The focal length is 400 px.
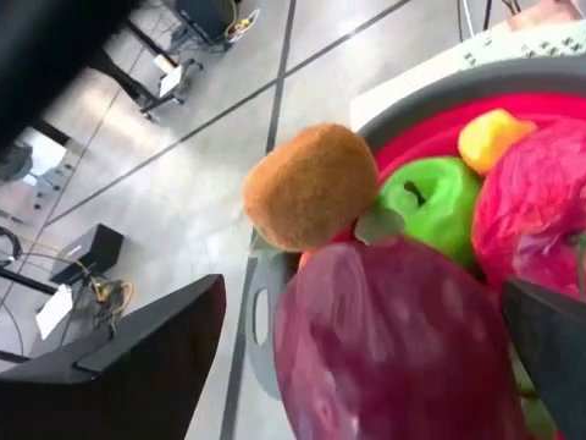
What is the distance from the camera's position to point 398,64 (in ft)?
6.75

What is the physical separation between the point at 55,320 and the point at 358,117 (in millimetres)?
2813

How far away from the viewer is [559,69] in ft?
0.57

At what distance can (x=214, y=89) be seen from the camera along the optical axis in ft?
11.42

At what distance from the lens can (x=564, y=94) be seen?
0.18m

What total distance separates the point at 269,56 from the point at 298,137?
3165mm

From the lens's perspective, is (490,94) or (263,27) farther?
(263,27)

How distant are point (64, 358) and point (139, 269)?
9.180 feet

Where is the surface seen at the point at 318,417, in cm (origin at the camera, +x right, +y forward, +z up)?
(0.6, 9.6, -4.9)

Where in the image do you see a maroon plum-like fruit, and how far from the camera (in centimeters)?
(399, 342), 9.4 centimeters

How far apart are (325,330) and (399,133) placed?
0.562ft

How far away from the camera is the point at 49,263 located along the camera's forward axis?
3.19 m

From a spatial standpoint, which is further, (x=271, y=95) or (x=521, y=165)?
(x=271, y=95)

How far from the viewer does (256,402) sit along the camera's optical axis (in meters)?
1.55

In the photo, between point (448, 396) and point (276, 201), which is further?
point (276, 201)

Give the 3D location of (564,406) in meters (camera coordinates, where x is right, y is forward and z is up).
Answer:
(0.058, 0.078, -0.040)

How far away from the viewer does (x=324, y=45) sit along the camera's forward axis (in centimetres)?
264.8

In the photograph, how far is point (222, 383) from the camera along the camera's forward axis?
171.3cm
